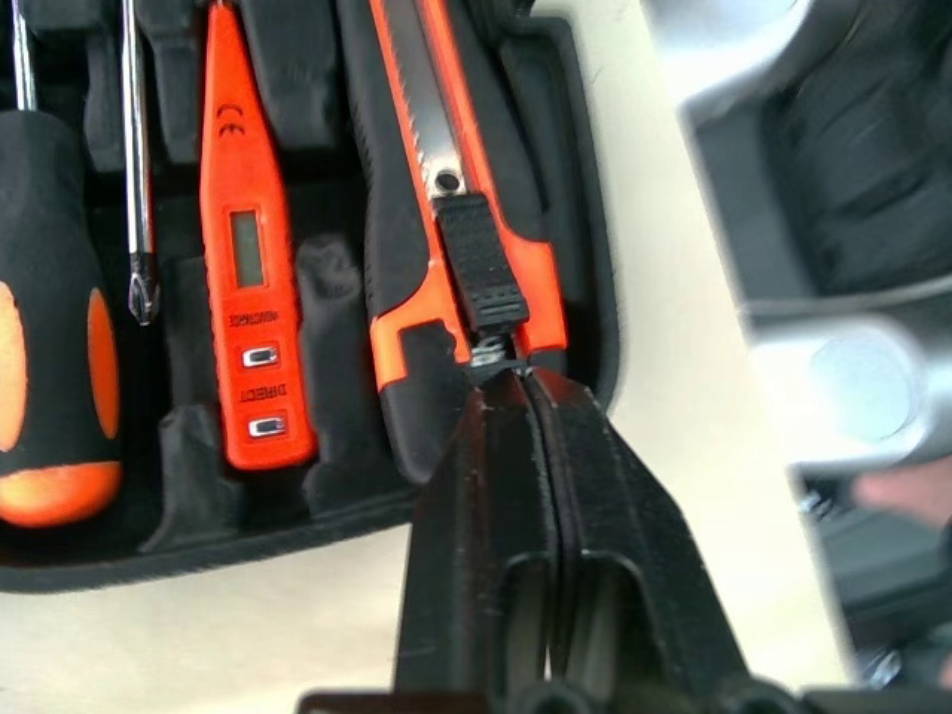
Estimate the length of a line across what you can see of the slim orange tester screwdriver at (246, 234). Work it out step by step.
True size ≈ 1.7 cm
Edges: (204, 240), (289, 229)
Size in pixels = √((289 − 204)² + (240 − 229)²) = 86 px
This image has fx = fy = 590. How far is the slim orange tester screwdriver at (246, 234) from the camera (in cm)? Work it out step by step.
Depth = focal length × true size / size in pixels = 590 × 1.7 / 86 = 11.7 cm
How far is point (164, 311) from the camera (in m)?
0.12
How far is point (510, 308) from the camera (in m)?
0.11
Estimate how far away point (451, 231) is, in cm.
11.9
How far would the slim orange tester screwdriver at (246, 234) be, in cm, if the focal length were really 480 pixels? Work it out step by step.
Depth = focal length × true size / size in pixels = 480 × 1.7 / 86 = 9.5 cm
